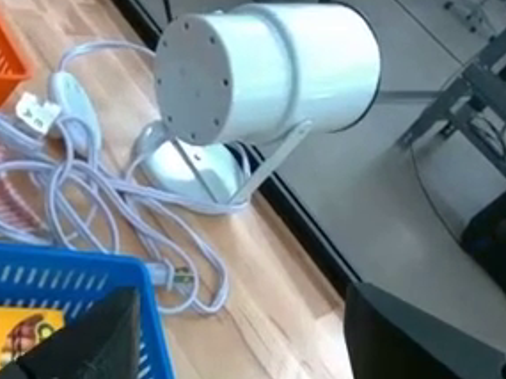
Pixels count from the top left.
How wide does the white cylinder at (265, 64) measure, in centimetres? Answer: 9.5 cm
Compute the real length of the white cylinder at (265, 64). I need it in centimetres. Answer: 17.1 cm
